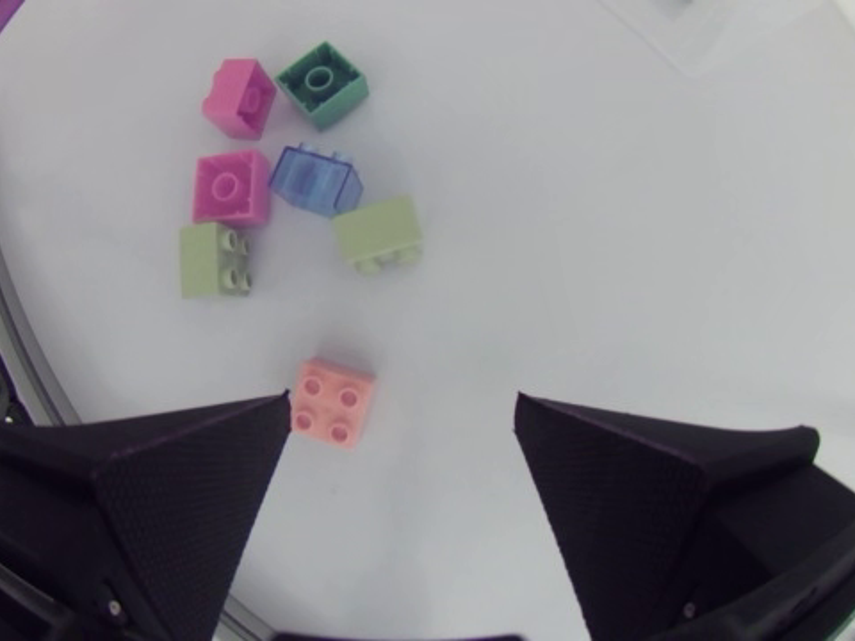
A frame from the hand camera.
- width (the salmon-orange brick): 3.2 centimeters.
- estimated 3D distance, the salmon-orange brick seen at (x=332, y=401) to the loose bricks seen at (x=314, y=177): 9.2 centimeters.
